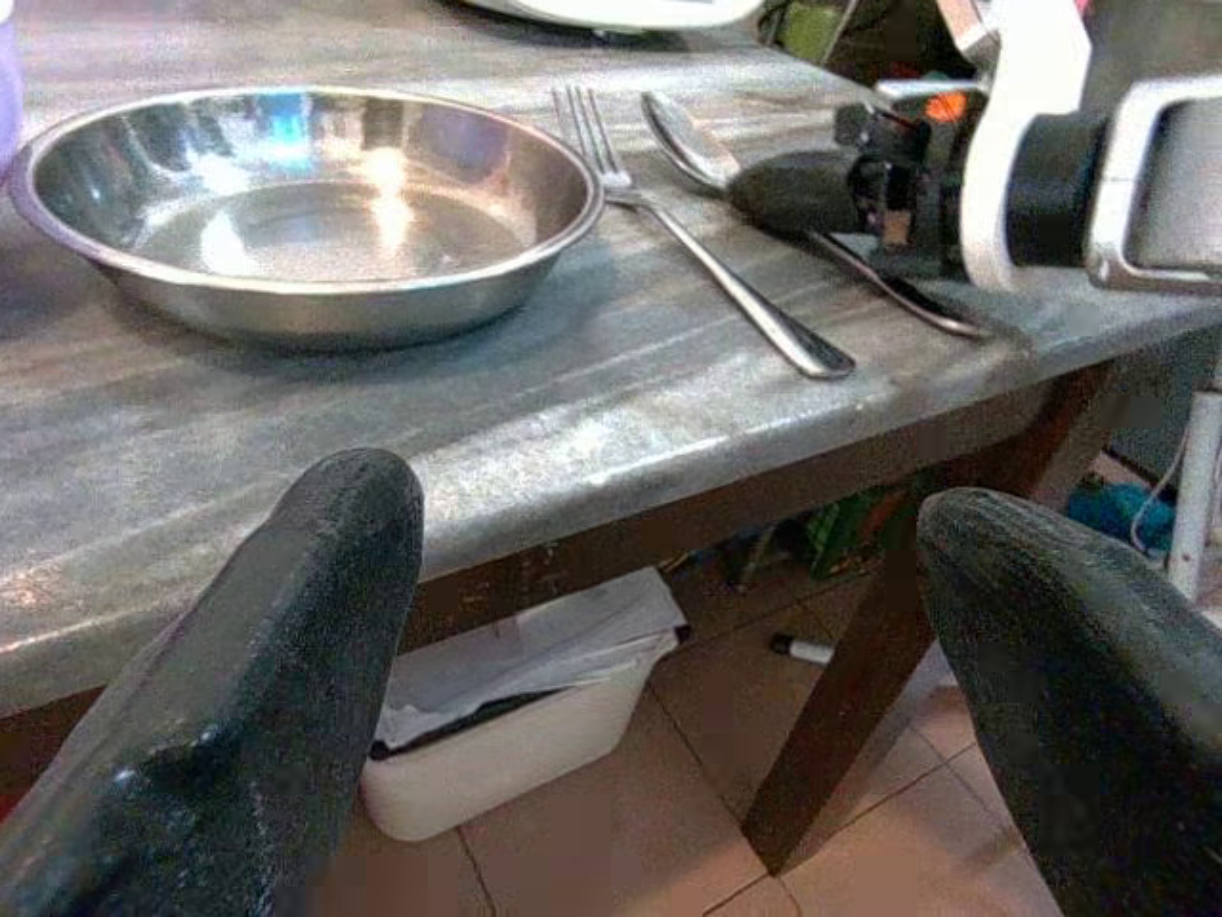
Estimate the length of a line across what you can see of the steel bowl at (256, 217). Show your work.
True size ≈ 14.4 cm
Edges: (27, 217), (596, 217)
Size in pixels = 596 - 27 = 569 px
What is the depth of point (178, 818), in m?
0.054
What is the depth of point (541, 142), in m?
0.268
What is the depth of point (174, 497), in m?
0.164
